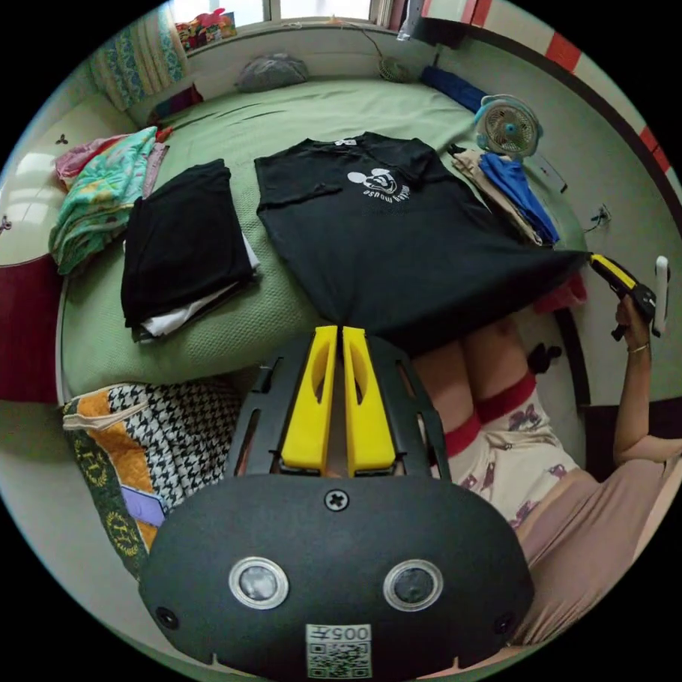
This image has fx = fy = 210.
- Quick one: depth of the surface at (492, 378)?
A) 29 centimeters
B) 19 centimeters
- A) 29 centimeters
- Quick one: depth of the surface at (391, 195)?
A) 35 centimeters
B) 8 centimeters
C) 17 centimeters
- A) 35 centimeters
- Quick one: depth of the surface at (183, 386)?
A) 57 centimeters
B) 89 centimeters
C) 37 centimeters
- C) 37 centimeters
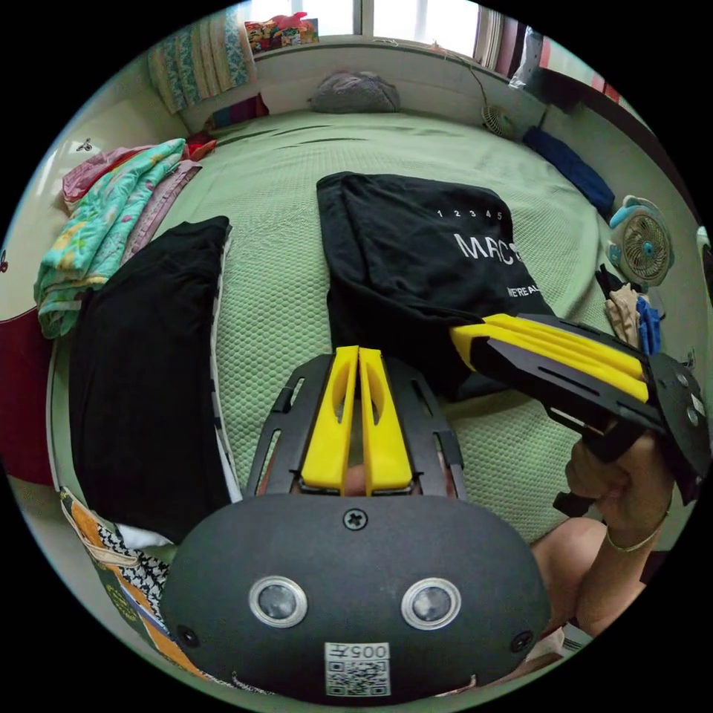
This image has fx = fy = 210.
- Quick one: depth of the surface at (429, 200)?
A) 28 centimeters
B) 56 centimeters
C) 222 centimeters
D) 111 centimeters
- A) 28 centimeters
- Quick one: depth of the surface at (316, 326)?
A) 24 centimeters
B) 50 centimeters
C) 104 centimeters
- A) 24 centimeters
- Quick one: depth of the surface at (327, 180)?
A) 30 centimeters
B) 62 centimeters
C) 88 centimeters
D) 43 centimeters
- A) 30 centimeters
